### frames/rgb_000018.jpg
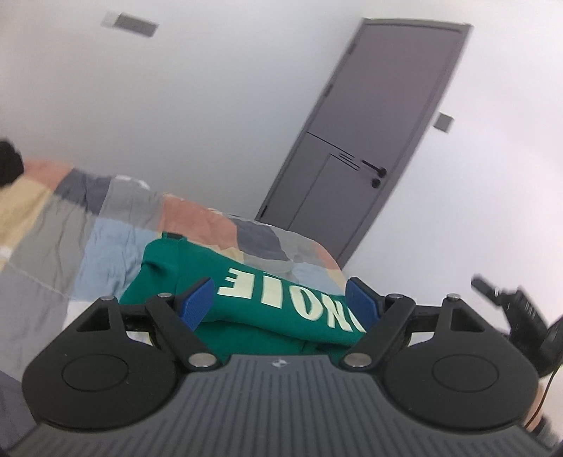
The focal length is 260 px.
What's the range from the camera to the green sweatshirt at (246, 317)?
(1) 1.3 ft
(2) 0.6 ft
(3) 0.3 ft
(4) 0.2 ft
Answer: (1) 1.3 ft
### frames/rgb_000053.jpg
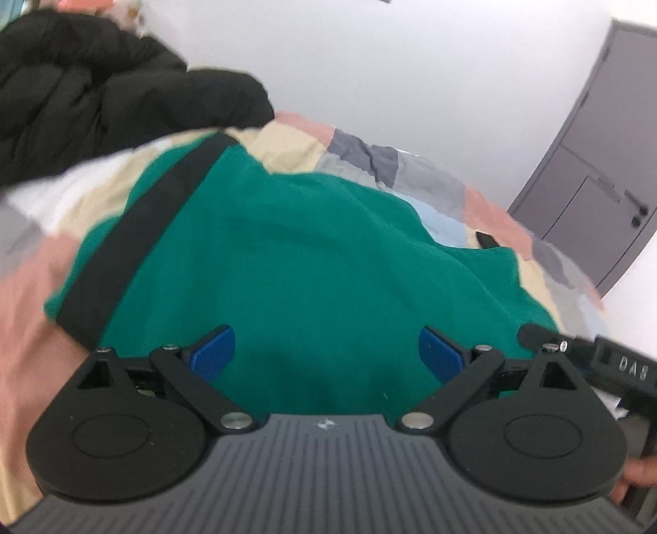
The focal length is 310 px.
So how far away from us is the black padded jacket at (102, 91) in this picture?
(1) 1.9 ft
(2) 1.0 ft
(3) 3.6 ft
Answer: (2) 1.0 ft
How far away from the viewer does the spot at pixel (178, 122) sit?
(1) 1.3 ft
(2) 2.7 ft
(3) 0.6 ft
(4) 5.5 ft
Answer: (1) 1.3 ft
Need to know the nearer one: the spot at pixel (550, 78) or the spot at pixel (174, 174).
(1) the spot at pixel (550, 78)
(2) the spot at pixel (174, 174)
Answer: (2) the spot at pixel (174, 174)
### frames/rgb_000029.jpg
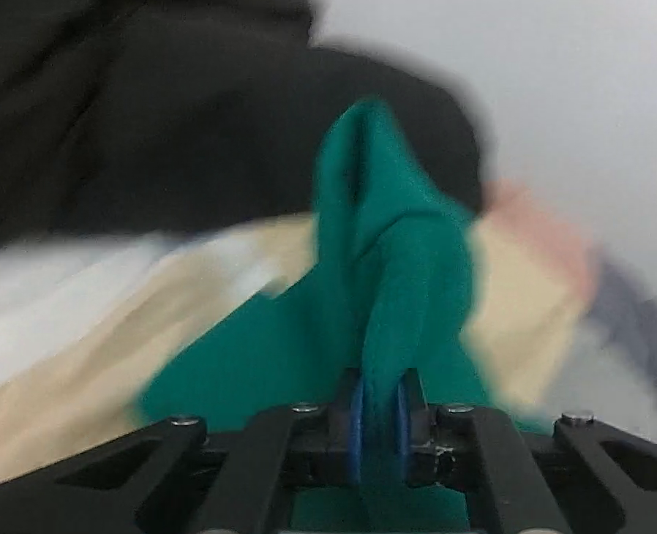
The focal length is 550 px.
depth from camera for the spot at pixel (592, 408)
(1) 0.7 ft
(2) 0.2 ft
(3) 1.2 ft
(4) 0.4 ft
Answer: (3) 1.2 ft
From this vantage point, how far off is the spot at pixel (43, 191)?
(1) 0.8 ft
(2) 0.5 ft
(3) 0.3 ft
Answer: (1) 0.8 ft
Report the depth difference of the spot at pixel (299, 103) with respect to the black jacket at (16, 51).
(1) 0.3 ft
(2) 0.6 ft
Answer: (1) 0.3 ft
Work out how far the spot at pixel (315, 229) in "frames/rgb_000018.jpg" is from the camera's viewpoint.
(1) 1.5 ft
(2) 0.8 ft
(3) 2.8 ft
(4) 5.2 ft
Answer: (4) 5.2 ft
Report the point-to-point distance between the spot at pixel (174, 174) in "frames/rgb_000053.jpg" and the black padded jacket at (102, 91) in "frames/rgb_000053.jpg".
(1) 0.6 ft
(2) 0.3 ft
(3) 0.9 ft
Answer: (3) 0.9 ft
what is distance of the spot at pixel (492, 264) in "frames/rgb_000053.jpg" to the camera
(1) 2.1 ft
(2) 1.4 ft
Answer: (2) 1.4 ft
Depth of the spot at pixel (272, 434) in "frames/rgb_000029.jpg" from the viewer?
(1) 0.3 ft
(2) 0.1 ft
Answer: (1) 0.3 ft
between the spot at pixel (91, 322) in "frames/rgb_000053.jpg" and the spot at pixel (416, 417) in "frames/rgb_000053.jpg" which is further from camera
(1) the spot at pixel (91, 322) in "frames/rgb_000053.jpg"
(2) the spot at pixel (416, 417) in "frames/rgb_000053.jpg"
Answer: (1) the spot at pixel (91, 322) in "frames/rgb_000053.jpg"
